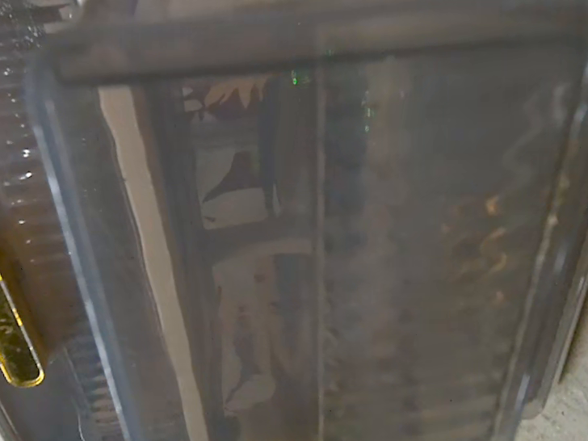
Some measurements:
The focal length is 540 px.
I need to know: is the point at <14, 430> over 40 cm from the camera? (Y/N)

N

Check whether the distance from the camera to the point at <14, 316> exceeds 7.2 cm. (Y/N)

Y

At what distance from the camera does the point at <43, 251> appear? (Unit: cm) No need to be exact.

16 cm or so.

Estimate the distance that separates the point at <566, 359> and the point at <14, 316>. (Unit: cm) No need to be exact.

Estimated: 22 cm.

Give me the depth of the point at <566, 359>. (Unit: cm) No need to be exact.

It's about 24 cm away.

For this image, determine the depth of the point at <37, 268>. (Unit: cm) No need to be exact.

Looks like 16 cm.

